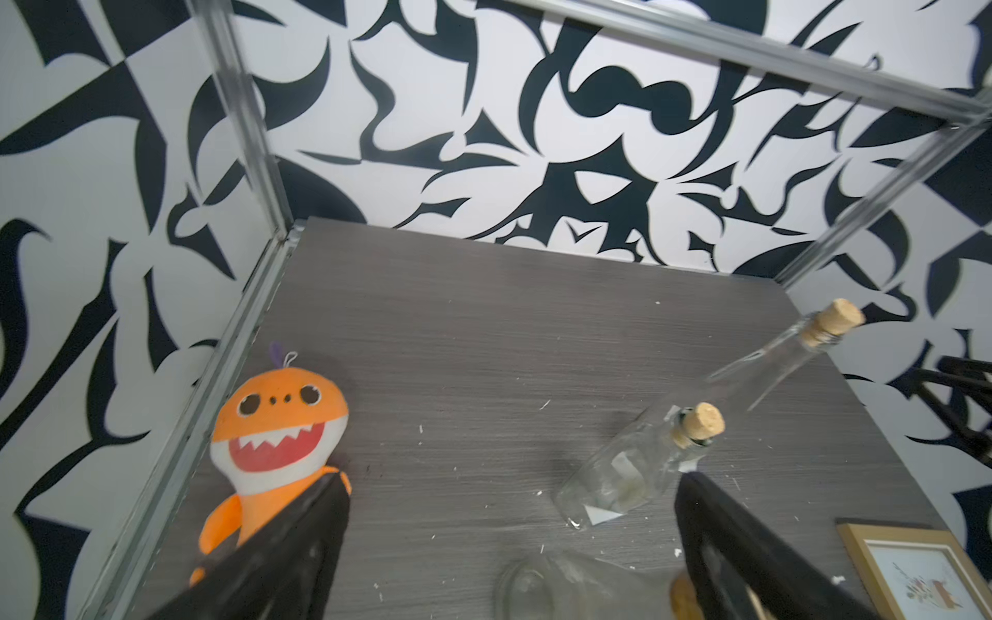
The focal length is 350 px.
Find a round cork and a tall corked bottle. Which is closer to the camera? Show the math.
Round cork: at (704, 424), depth ≈ 25.2 cm
Tall corked bottle: at (632, 470), depth ≈ 31.2 cm
Comparison: 25.2 < 31.2
Closer: round cork
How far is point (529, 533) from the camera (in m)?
0.423
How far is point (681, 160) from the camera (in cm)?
64.9
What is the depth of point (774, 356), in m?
0.307
